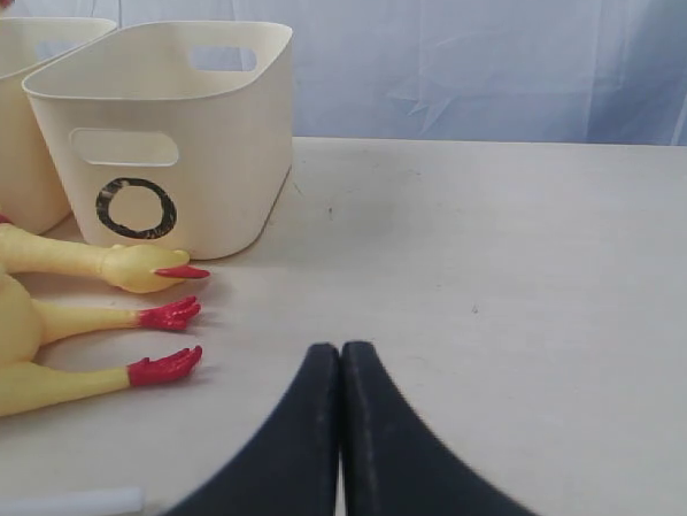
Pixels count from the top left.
Input: Say whether pixel x=182, y=30 is located less than 19 in from the camera that shot this. (yes/no)
Output: no
Input: Give the 3D distance separating pixel x=517, y=285 and pixel x=182, y=30. (Unit: inches)
Output: approximately 17.1 in
Input: How far is it from pixel x=157, y=376 over to pixel x=348, y=276 in inches?
Output: approximately 6.5 in
